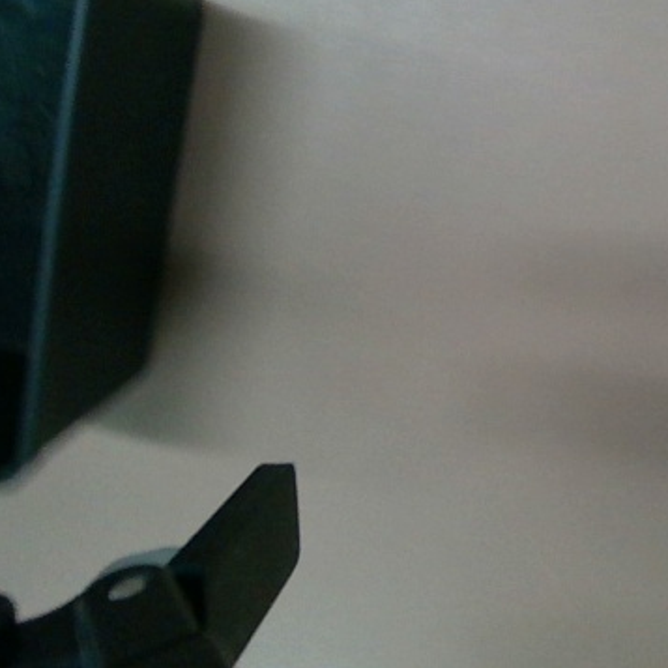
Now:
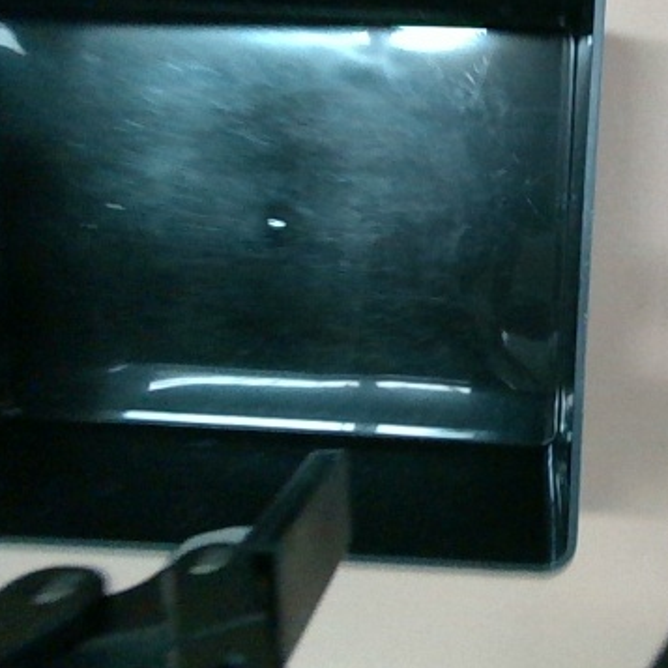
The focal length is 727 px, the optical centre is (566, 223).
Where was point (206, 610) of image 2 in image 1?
on the gripper
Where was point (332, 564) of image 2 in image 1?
on the gripper
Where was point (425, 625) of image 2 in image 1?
out of view
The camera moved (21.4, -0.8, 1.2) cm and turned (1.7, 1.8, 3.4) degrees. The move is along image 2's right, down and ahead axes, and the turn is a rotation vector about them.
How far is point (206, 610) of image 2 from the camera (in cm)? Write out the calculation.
Same point in image 1: it moves with the camera, so can't triangulate
Depth ≈ 10.0 cm
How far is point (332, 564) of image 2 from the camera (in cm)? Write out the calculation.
Same point in image 1: it moves with the camera, so can't triangulate
Depth ≈ 14.3 cm
